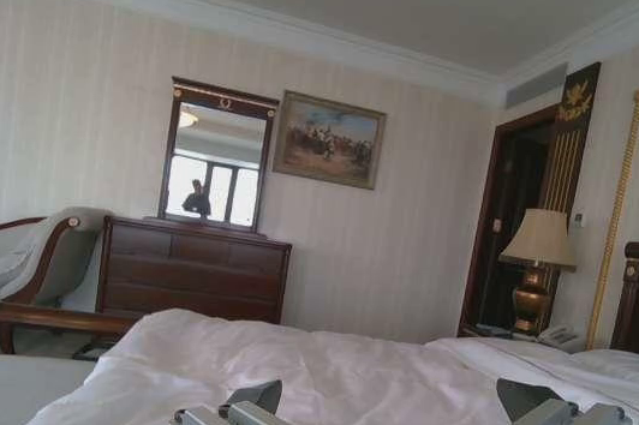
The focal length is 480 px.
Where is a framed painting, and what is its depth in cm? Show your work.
Position in the image: (329, 138)
Endpoints: (278, 130), (379, 149)
Apparent size = √((379 − 278)² + (149 − 130)²) = 103 px
Physical size ≈ 78.5 cm
Depth = focal length × physical size ÷ apparent size = 480 × 78.5 ÷ 103 = 365.8 cm
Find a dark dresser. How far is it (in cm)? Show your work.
Position in the image: (192, 269)
Endpoints: (100, 265), (286, 274)
Apparent size = √((286 − 100)² + (274 − 265)²) = 186 px
Physical size ≈ 113.5 cm
Depth = focal length × physical size ÷ apparent size = 480 × 113.5 ÷ 186 = 292.9 cm
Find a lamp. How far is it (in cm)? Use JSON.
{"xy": [537, 267], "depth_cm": 273.5}
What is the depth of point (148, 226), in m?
2.931
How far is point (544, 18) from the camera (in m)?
2.861
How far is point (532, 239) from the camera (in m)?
2.636
